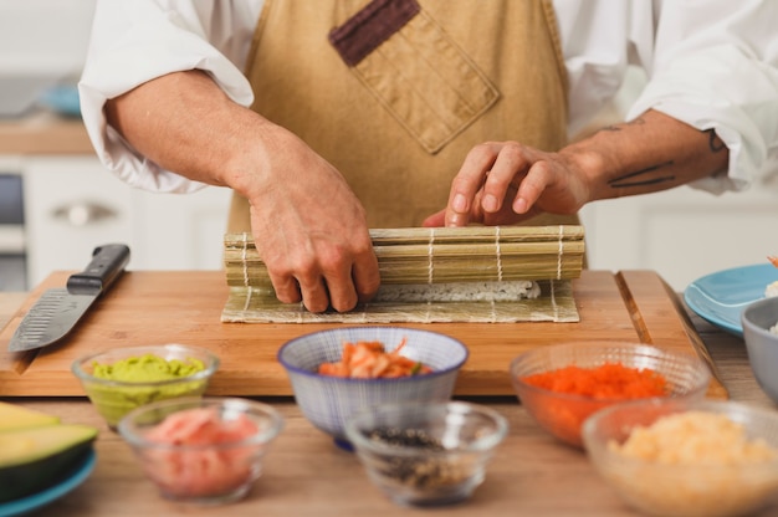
| the bowl of black sesame seeds @ <426, 449> size along longest axis | 7.9 centimeters |
| depth of the bowl of pink pickled ginger @ <201, 445> | 90.3 centimeters |
| which nearer the bamboo sushi mat or the bowl of black sesame seeds @ <426, 449> | the bowl of black sesame seeds |
| the bamboo sushi mat actual length | 25.7 centimeters |
| est. distance the bamboo sushi mat @ <430, 266> to the bowl of shrimp @ <368, 370> | 26.1 centimeters |
| the bowl of shrimp @ <368, 370> camera distance | 97.9 centimeters |
| the glass bowl @ <597, 356> camera range | 105.8 centimeters |
| the bowl of pink pickled ginger @ <201, 445> width, estimated | 7.7 centimeters |
